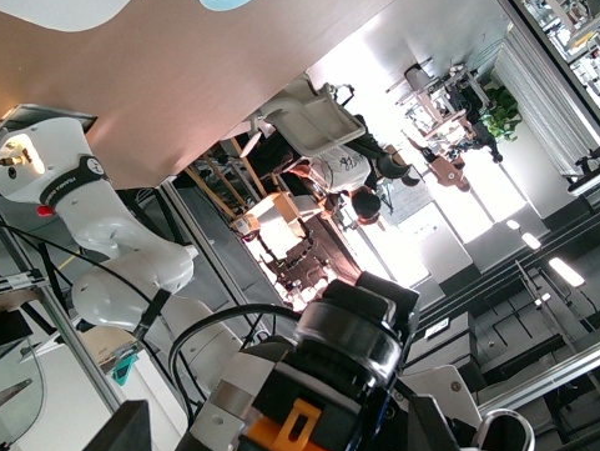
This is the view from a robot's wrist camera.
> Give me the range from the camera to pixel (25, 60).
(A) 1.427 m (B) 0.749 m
B
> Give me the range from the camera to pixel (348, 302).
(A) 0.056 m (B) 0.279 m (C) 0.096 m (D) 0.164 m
D
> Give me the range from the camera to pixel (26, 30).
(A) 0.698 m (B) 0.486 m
A
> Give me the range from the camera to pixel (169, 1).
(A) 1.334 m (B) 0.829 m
B
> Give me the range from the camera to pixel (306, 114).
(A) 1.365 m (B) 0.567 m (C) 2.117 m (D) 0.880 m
C
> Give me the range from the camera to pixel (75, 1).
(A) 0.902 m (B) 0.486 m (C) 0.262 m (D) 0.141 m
B
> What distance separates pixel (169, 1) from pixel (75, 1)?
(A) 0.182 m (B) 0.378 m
B
